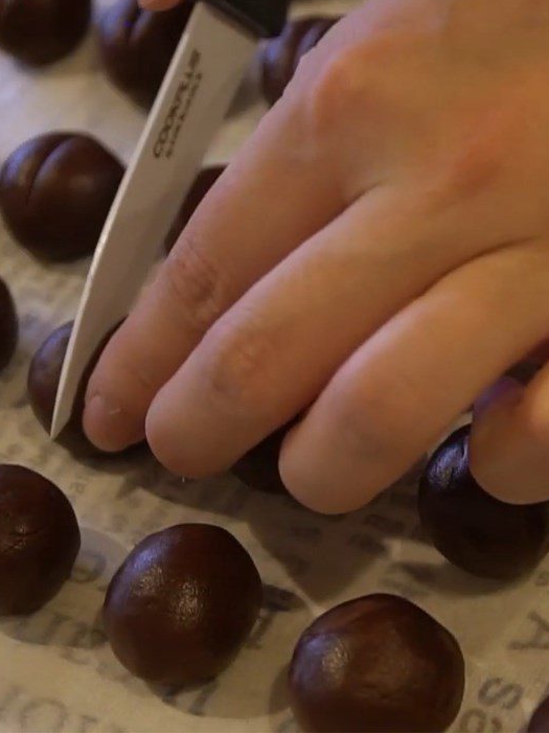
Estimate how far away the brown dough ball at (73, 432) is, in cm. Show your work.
Endpoints: (58, 326), (122, 461)
Physical span ≈ 2.5 cm
Span in pixels = √((122 − 58)² + (461 − 326)²) = 149 px
Focal length ≈ 2180 px
Depth = focal length × physical span / span in pixels = 2180 × 2.5 / 149 = 36.6 cm
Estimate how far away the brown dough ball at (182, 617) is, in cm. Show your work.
Endpoints: (181, 523), (181, 690)
Physical span ≈ 2.5 cm
Span in pixels = 690 − 523 = 167 px
Depth = focal length × physical span / span in pixels = 2180 × 2.5 / 167 = 32.6 cm
